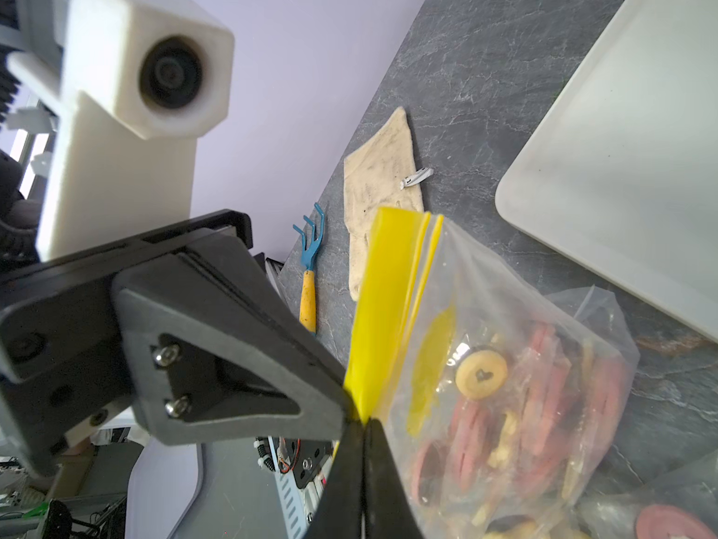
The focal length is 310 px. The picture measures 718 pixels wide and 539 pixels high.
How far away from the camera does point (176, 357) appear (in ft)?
0.34

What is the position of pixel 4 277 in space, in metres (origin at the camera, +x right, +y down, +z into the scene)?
(-0.102, 0.002, 0.089)

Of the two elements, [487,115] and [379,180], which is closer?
[487,115]

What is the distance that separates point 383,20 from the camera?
0.52m

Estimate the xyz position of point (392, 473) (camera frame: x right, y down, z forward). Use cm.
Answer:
(0.8, 4.4, 7.3)

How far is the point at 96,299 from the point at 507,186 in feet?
0.94

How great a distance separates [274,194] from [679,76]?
1.768 feet

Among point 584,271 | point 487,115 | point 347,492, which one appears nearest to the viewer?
point 347,492

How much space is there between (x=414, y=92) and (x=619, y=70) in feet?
0.85

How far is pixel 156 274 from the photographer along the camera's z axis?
99 millimetres

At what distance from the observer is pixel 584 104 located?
0.844 ft

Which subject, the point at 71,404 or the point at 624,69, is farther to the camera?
the point at 624,69

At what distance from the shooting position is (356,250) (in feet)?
1.40

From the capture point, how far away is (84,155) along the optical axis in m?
0.09

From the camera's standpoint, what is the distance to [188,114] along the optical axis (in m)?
0.08

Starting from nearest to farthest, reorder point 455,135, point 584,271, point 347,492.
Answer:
point 347,492 < point 584,271 < point 455,135

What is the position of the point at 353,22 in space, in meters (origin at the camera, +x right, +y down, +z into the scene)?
(-0.009, -0.383, 0.510)

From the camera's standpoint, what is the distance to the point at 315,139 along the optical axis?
568mm

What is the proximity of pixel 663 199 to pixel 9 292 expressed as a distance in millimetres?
322

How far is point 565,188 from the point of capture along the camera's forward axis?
0.830 feet

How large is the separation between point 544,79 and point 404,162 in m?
0.17

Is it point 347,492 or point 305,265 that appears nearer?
point 347,492

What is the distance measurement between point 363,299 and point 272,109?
533 millimetres
